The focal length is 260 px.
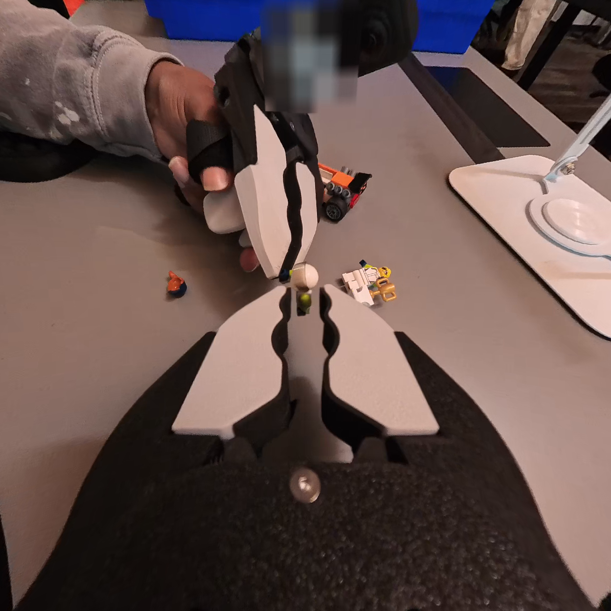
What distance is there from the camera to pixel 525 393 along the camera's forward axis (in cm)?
17.7

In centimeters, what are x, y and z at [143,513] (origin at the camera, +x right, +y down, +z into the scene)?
(-2.9, 3.7, 4.6)

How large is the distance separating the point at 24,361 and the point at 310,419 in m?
0.18

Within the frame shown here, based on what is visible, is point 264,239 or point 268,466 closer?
point 268,466

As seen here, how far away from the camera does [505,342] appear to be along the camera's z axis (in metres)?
0.20

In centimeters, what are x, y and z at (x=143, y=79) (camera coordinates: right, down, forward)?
(-11.6, -16.2, 18.4)

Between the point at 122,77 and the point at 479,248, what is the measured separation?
32.2 cm

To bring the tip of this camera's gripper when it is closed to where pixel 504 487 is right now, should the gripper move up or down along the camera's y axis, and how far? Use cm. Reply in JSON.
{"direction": "down", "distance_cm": 4.6}

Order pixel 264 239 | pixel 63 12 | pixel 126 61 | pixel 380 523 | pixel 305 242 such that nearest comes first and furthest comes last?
pixel 380 523, pixel 264 239, pixel 305 242, pixel 126 61, pixel 63 12

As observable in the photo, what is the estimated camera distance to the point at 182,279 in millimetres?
189

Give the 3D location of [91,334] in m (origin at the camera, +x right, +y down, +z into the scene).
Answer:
(-0.145, 0.019, 0.174)

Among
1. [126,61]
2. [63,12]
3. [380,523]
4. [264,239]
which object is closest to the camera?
[380,523]

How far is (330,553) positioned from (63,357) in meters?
0.20

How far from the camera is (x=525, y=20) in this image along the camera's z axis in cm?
210.5

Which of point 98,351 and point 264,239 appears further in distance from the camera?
point 98,351

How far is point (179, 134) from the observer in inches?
7.33

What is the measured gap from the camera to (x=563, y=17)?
145.2cm

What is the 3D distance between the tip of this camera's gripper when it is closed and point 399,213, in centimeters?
17.2

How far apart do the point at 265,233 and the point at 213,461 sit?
4.03 inches

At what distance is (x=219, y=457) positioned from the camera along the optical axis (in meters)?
0.06

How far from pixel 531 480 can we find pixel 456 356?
0.08 meters

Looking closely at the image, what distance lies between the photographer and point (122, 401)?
0.15m

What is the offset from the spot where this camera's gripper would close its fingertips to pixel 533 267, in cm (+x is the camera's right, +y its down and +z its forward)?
(20.5, -2.5, 8.6)

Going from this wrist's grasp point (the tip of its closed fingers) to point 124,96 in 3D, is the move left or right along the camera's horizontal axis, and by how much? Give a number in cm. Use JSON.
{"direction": "left", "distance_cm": 13.3}

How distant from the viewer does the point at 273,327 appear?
0.10 m

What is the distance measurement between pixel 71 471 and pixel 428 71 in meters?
0.68

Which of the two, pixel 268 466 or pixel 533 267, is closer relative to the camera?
pixel 268 466
